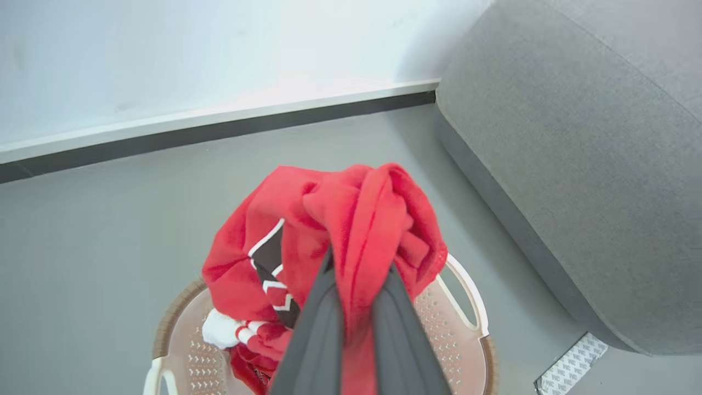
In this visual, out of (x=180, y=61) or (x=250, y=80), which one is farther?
(x=250, y=80)

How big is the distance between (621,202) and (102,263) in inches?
27.61

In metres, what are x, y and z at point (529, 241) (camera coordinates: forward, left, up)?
(0.448, -0.304, -0.055)

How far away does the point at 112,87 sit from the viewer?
1.251 ft

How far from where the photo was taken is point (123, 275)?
1.237 feet

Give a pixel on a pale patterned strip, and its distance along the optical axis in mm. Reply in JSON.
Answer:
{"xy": [571, 365], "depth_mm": 416}

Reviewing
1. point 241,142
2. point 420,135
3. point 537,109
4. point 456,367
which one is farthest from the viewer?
point 420,135

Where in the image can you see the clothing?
(351,231)

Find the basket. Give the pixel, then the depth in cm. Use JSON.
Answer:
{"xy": [451, 337], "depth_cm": 31.7}

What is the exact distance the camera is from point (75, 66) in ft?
1.108

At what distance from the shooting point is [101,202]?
425mm

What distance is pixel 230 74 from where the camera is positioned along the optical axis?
44.5 centimetres

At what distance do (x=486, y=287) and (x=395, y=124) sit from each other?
0.416 meters

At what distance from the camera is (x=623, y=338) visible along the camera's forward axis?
35.4cm

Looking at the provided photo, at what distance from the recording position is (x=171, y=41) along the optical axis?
0.369 m

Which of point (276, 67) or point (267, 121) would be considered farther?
point (267, 121)

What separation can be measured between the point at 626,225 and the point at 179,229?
625 mm

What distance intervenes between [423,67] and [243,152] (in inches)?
17.72

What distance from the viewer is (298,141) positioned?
571mm

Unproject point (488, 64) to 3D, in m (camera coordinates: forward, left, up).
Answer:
(0.415, -0.217, 0.230)
